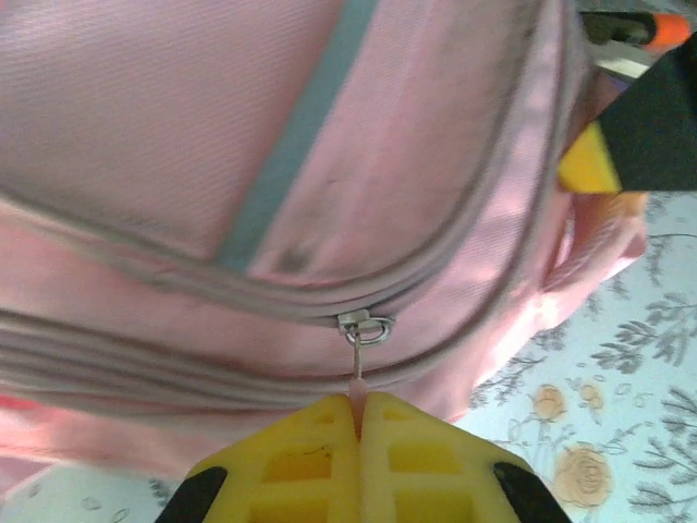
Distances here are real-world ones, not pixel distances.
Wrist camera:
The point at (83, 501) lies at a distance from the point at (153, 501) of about 3 cm.
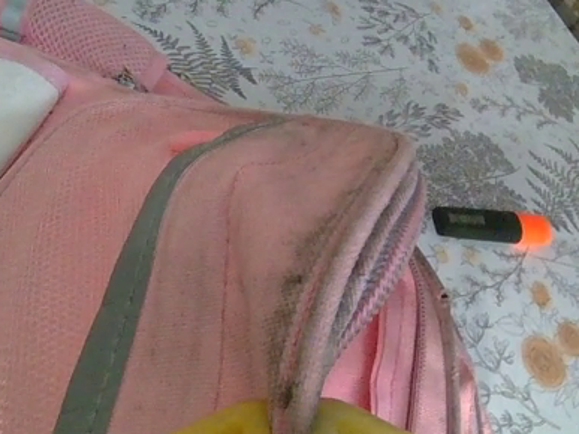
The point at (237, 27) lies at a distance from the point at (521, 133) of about 29 cm.
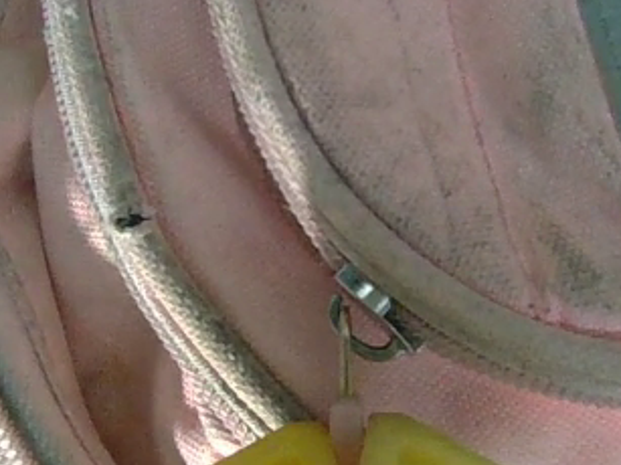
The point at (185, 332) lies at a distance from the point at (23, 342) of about 3 cm.
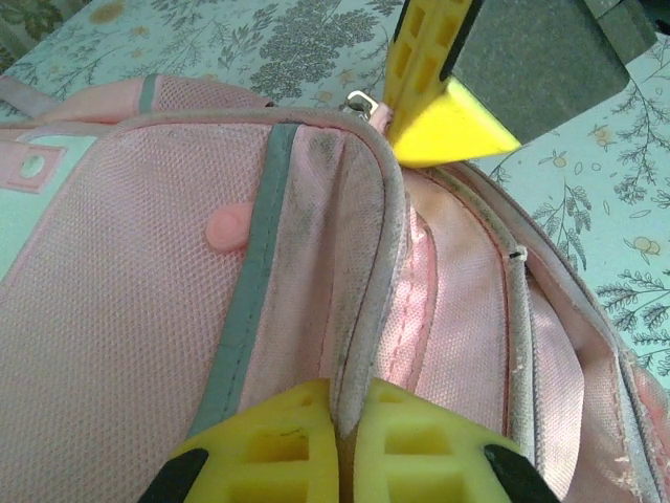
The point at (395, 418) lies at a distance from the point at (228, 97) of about 13 cm.
